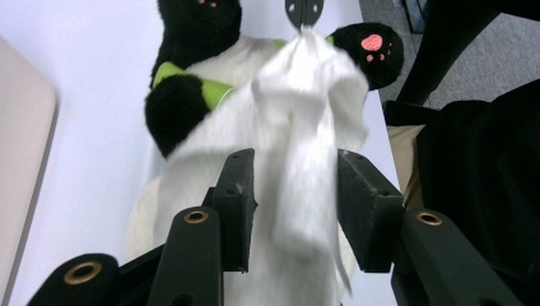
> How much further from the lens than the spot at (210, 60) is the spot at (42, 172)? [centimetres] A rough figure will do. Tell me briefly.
8 centimetres behind.
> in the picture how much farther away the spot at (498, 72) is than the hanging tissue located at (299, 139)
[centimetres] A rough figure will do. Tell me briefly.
It's 105 centimetres farther away.
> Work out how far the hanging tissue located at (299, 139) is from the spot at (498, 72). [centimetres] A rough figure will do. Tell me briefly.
Looks like 145 centimetres.
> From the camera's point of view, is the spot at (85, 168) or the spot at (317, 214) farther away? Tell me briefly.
It would be the spot at (85, 168).
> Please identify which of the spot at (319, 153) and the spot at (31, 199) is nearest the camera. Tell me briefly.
That's the spot at (319, 153).
